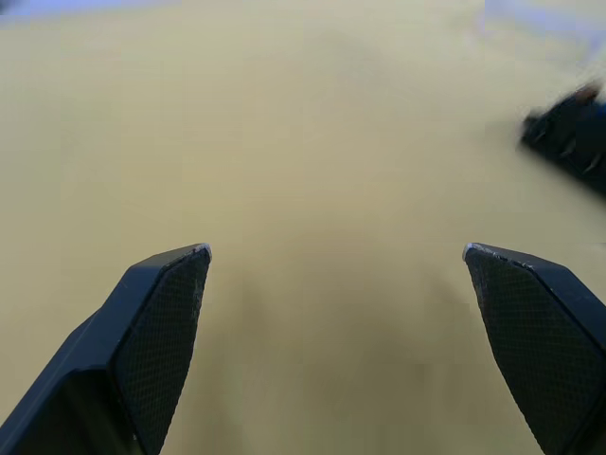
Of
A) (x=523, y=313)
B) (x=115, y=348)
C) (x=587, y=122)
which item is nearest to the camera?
(x=115, y=348)

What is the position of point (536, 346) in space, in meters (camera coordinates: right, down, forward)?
(0.045, 0.023, 0.071)

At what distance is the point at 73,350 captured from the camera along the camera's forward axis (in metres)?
0.056

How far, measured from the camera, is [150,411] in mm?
65

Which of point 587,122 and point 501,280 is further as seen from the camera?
point 587,122

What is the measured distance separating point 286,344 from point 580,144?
18.8cm

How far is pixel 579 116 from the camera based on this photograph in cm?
19.4

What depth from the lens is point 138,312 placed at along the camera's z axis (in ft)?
0.204

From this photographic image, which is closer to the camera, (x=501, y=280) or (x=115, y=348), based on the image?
(x=115, y=348)

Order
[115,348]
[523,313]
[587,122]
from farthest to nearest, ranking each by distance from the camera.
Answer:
[587,122], [523,313], [115,348]

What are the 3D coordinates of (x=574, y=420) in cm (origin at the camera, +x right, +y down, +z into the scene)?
(4.5, 3.2, 6.1)

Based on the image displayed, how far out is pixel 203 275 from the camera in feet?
0.316

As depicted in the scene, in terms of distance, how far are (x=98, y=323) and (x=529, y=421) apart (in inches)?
3.30

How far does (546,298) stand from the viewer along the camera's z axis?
6.8 cm

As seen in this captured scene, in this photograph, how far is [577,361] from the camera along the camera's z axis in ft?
0.199

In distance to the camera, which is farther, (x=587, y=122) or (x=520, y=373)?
(x=587, y=122)

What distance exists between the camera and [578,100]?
196mm

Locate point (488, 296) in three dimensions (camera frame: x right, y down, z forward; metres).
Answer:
(0.046, 0.018, 0.092)

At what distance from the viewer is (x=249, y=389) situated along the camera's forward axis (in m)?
0.096

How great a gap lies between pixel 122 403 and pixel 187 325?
0.028 meters

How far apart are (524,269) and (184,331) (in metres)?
0.073
